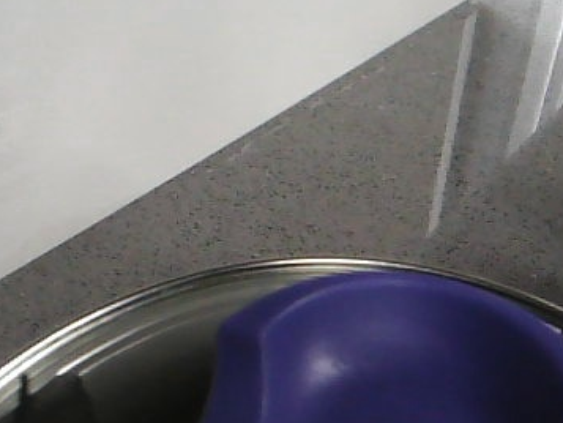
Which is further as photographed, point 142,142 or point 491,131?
point 491,131

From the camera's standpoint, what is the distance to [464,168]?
1.639 ft

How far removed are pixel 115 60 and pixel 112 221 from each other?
0.092 metres

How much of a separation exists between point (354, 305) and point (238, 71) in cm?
36.8

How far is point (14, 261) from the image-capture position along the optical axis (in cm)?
39.8

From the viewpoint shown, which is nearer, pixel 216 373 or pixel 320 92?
pixel 216 373

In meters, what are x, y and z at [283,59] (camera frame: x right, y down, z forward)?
(0.001, -0.098, 0.503)

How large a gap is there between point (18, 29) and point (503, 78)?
388mm

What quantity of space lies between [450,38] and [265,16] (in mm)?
240

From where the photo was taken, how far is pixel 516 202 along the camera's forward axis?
0.474 m

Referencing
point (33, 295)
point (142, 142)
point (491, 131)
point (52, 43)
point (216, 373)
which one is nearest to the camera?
point (216, 373)

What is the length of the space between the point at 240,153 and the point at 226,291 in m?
0.306

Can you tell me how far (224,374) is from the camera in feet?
0.361

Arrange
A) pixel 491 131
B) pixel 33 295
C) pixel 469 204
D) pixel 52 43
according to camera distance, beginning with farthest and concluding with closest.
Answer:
pixel 491 131 → pixel 469 204 → pixel 33 295 → pixel 52 43

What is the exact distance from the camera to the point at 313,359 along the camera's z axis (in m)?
0.113

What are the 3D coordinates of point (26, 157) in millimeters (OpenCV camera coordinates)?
(-117, -25, 372)

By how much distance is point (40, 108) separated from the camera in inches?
14.36

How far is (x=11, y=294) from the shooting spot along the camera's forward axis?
0.388 metres

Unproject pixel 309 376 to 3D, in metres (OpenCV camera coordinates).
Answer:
(0.004, 0.024, 0.112)

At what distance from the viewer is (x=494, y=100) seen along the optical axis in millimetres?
571

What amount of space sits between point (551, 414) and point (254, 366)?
41 millimetres

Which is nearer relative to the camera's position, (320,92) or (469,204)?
(469,204)

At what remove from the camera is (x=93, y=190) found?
0.417m
